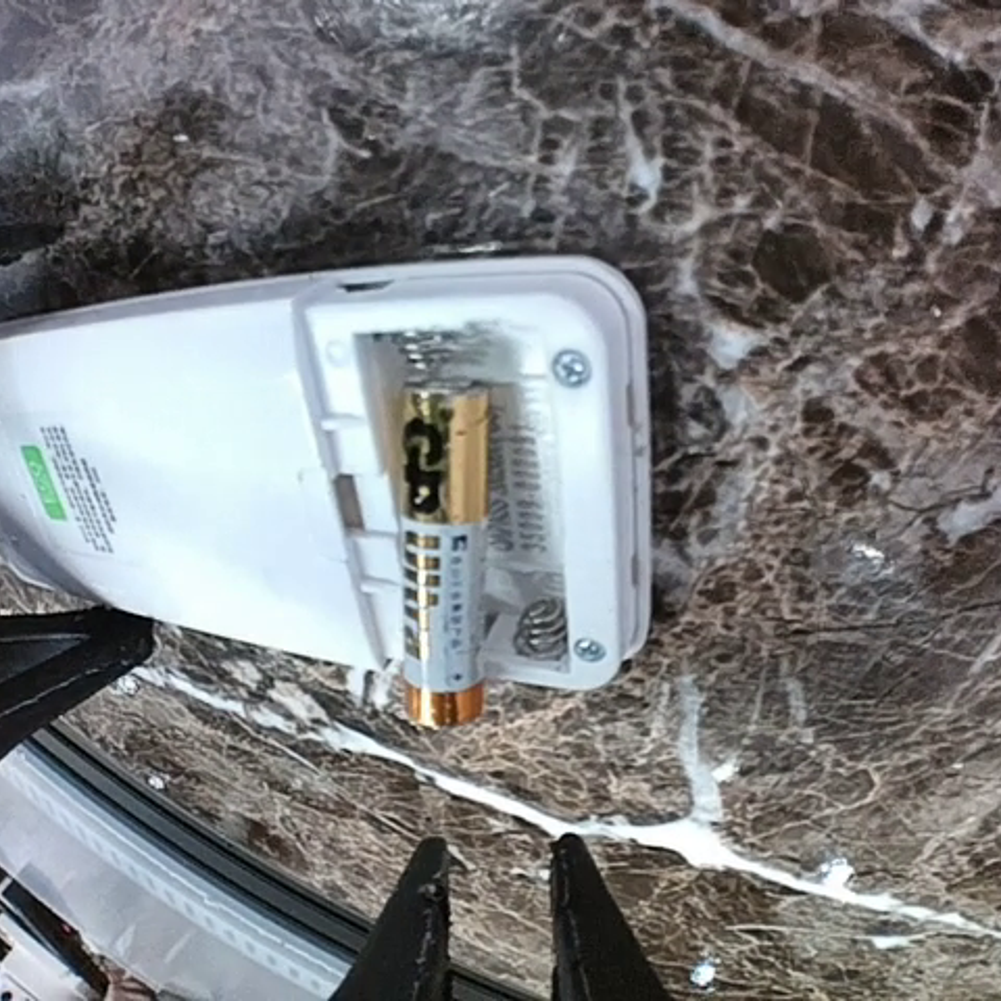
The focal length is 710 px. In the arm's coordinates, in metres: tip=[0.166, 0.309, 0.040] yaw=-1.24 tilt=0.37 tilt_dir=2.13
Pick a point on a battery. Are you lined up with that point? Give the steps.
Battery: at (445, 418)
Where the gripper would land: (559, 728)
Error right in the picture ≈ -0.011 m
Error up in the picture ≈ 0.062 m
Picture right, in the arm's axes = (cos(yaw), sin(yaw)) = (cos(-1.24), sin(-1.24)) = (0.325, -0.946)
Picture up, in the arm's axes = (-sin(yaw), cos(yaw)) = (0.946, 0.325)
Move = error right · picture right + error up · picture up = -0.011 · (0.325, -0.946) + 0.062 · (0.946, 0.325) = (0.055, 0.031) m
Goal = tip + move = (0.166, 0.309) + (0.055, 0.031) = (0.221, 0.340) m
Distance to move = √(0.055² + 0.031²) = 0.063 m
Lined up (within 0.02 m)? 0.063 ≥ 0.02, so no
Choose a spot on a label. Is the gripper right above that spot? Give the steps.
Label: at (441, 553)
Where the gripper would land: (559, 728)
Error right in the picture ≈ -0.010 m
Error up in the picture ≈ 0.047 m
Picture right, in the arm's axes = (cos(yaw), sin(yaw)) = (cos(-1.24), sin(-1.24)) = (0.325, -0.946)
Picture up, in the arm's axes = (-sin(yaw), cos(yaw)) = (0.946, 0.325)
Move = error right · picture right + error up · picture up = -0.010 · (0.325, -0.946) + 0.047 · (0.946, 0.325) = (0.041, 0.025) m
Goal = tip + move = (0.166, 0.309) + (0.041, 0.025) = (0.207, 0.334) m
Distance to move = √(0.041² + 0.025²) = 0.048 m
Lined up (within 0.02 m)? 0.048 ≥ 0.02, so no
